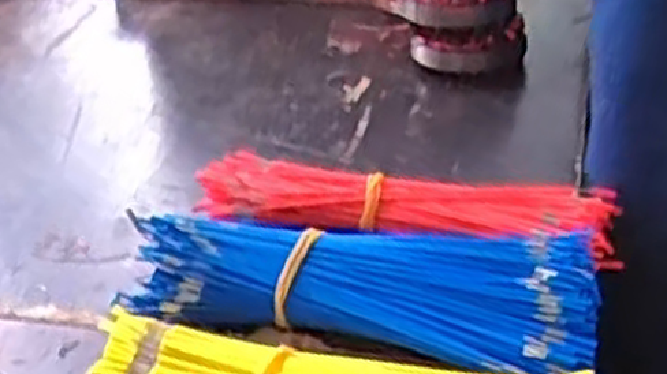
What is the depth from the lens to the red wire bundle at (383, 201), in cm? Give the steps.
Edge pixels: (196, 179), (613, 229)
True span across the view ~ 24.8 cm
Span in pixels = sqrt((613 - 196)**2 + (229 - 179)**2) = 420 px
Focal length ~ 1090 px
Depth = focal length * true span / span in pixels = 1090 * 24.8 / 420 = 64.4 cm
